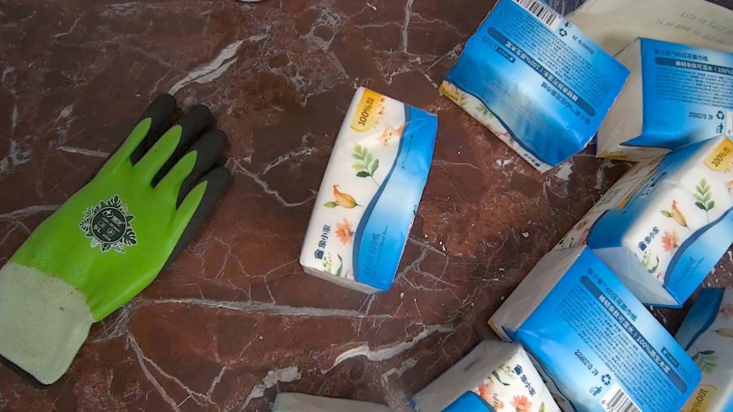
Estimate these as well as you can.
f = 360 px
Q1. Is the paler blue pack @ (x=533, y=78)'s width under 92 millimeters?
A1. no

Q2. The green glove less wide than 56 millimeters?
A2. no

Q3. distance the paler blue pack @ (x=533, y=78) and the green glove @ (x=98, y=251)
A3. 387 millimeters

